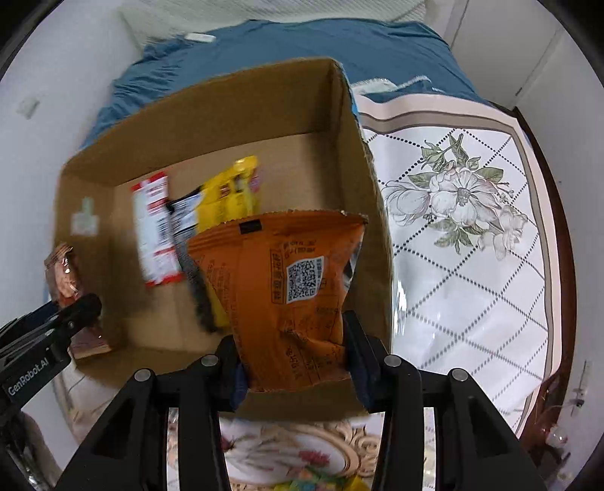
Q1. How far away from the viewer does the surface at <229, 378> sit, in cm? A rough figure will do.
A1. about 7 centimetres

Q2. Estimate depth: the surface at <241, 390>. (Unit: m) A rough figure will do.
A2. about 0.07 metres

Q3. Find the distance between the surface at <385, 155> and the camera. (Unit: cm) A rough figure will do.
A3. about 23 centimetres

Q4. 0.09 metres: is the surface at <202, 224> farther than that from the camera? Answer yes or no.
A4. yes

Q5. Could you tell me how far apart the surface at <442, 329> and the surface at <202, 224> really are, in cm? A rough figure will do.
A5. about 26 centimetres

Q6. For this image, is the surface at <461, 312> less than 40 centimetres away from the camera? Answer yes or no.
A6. yes

